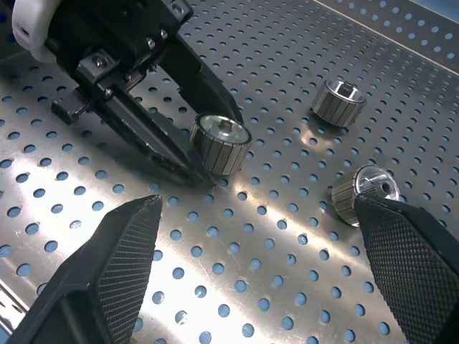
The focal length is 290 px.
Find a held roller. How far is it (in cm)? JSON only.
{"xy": [219, 142], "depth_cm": 18.0}
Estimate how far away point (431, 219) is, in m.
0.073
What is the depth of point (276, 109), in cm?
27.5
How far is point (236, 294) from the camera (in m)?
0.175
